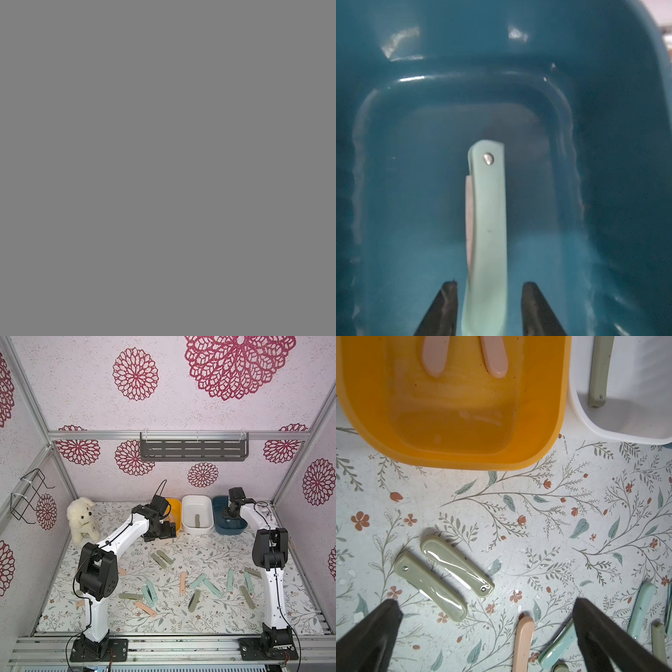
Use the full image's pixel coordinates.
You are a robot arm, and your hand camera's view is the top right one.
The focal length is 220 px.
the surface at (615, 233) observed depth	11.7 cm
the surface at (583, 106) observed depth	13.5 cm
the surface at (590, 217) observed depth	13.7 cm
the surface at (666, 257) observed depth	9.0 cm
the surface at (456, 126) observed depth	14.0 cm
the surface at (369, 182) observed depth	12.8 cm
